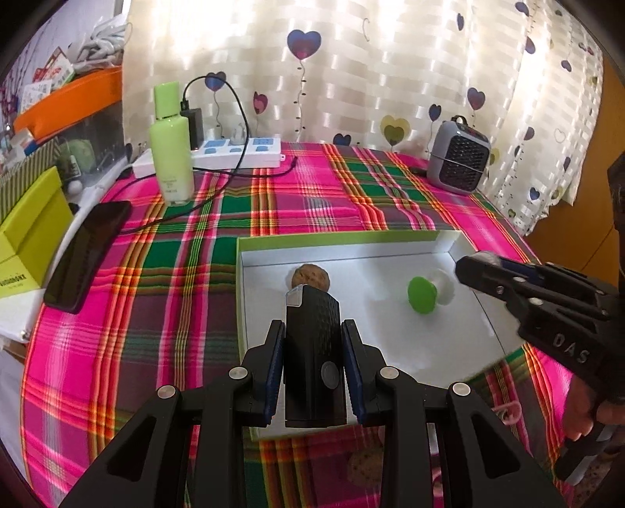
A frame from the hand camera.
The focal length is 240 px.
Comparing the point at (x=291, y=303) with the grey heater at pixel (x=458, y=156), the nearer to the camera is the point at (x=291, y=303).
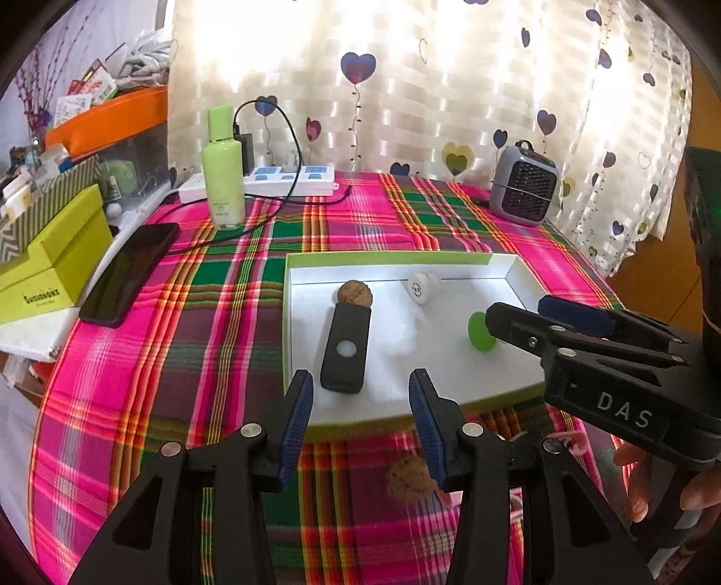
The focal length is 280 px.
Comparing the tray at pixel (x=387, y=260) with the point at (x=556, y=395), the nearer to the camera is the point at (x=556, y=395).
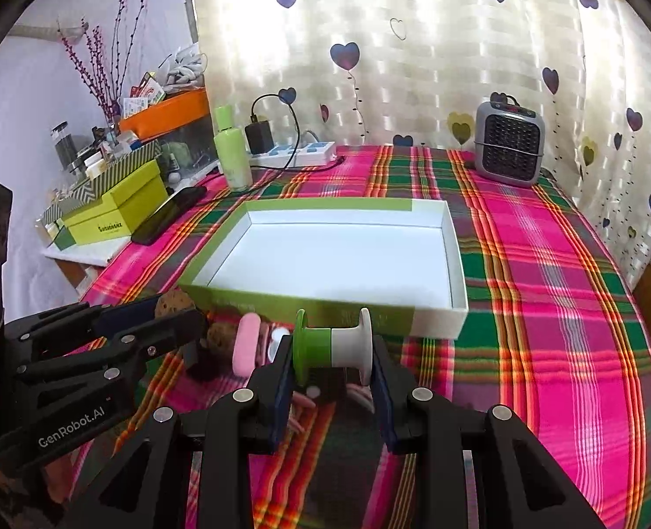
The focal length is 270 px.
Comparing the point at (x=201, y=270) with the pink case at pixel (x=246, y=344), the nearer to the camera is the pink case at pixel (x=246, y=344).
